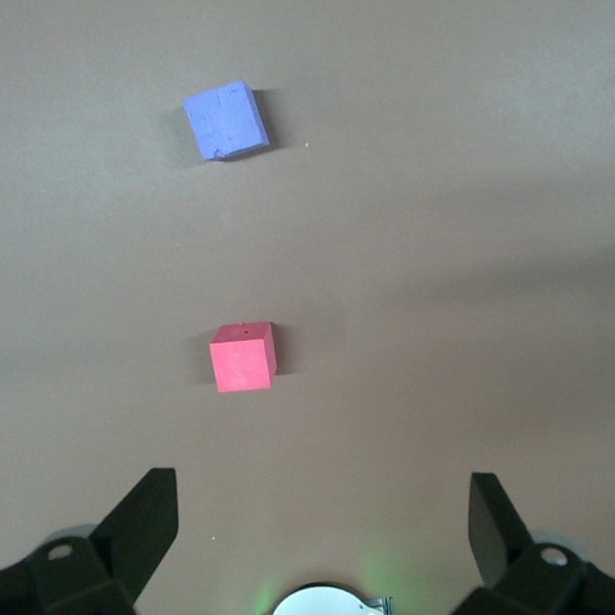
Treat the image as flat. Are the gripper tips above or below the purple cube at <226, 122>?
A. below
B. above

A

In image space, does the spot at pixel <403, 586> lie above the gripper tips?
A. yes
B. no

B

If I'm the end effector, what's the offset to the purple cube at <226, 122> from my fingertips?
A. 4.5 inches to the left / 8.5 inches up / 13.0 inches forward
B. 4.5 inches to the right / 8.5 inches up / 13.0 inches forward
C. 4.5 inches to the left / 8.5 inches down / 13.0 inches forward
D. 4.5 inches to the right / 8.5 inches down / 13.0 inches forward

A

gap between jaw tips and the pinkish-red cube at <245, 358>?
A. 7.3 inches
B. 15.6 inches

B

